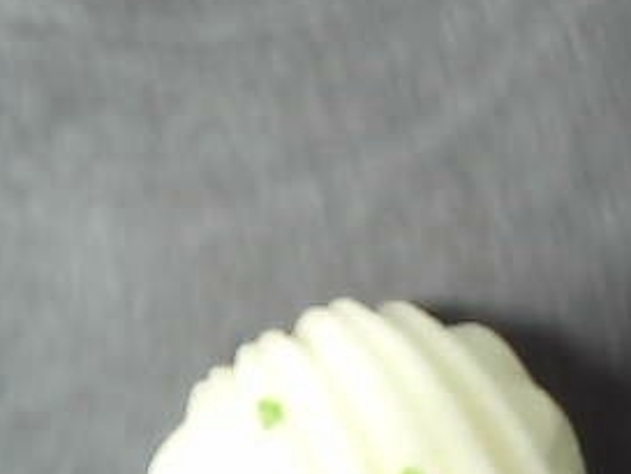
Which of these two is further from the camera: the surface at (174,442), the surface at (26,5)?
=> The farther one is the surface at (26,5).
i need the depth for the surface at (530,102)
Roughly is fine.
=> Its depth is about 130 mm.
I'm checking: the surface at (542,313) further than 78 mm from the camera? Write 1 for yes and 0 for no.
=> 1
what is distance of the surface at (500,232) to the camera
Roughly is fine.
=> Estimated at 130 mm.
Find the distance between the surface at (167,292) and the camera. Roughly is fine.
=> Roughly 135 mm from the viewpoint.
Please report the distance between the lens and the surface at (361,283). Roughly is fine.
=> It's about 132 mm away.
